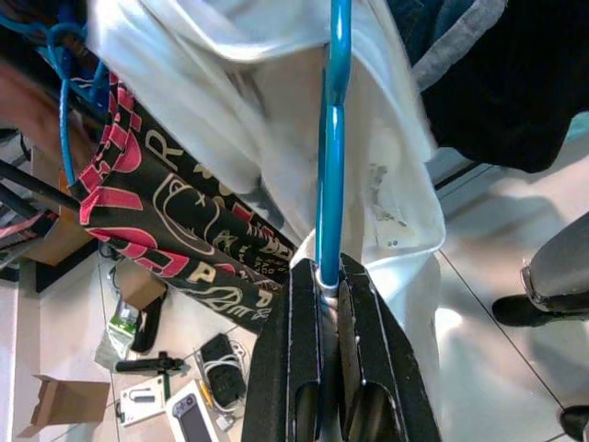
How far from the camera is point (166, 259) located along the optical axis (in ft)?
1.413

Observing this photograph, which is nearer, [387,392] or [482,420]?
[387,392]

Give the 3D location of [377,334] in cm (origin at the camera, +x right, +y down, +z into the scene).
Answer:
(1.6, 2.3, 7.4)

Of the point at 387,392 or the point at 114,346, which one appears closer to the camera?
the point at 387,392

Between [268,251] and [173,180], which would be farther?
[268,251]

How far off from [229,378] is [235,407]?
7.2cm

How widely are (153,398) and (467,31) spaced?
115.1 cm

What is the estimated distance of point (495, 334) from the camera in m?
0.804

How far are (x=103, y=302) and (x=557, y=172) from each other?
4.750 ft

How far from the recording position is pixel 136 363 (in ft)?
3.645

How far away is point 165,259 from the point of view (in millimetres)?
430

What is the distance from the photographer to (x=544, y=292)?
1.638ft

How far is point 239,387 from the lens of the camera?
0.979 meters

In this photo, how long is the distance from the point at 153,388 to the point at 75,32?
998 millimetres

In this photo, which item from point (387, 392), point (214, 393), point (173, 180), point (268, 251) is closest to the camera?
point (387, 392)

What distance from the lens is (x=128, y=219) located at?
0.390m

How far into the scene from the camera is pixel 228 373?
0.995m

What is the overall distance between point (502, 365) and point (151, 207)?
76.2 cm

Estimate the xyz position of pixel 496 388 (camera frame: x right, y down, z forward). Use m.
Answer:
(0.410, 0.347, 0.765)

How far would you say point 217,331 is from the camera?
108.3 centimetres

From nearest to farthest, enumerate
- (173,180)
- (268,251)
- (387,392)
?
(387,392)
(173,180)
(268,251)

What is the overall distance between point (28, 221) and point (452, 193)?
48.34 inches

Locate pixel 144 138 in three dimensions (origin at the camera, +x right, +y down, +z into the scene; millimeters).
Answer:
(-167, -89, 411)
